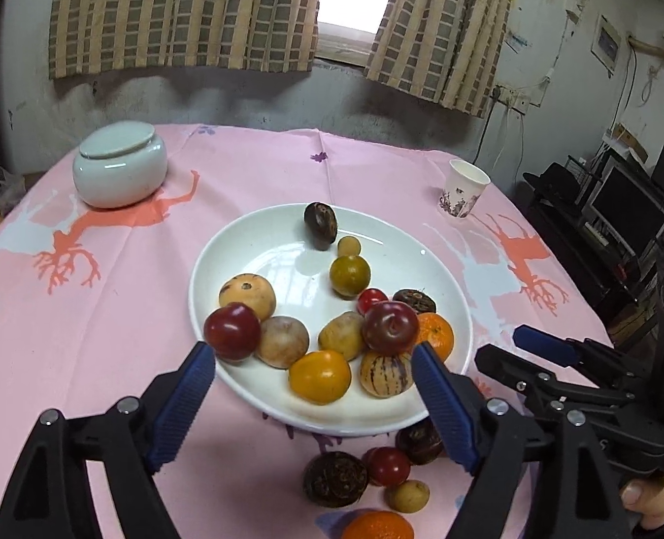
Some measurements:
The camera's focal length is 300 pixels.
> For this image, determine the depth of the plate seen at (415, 266). Answer in cm. It may not be in the frame, in which case answer 'none'.
33.4
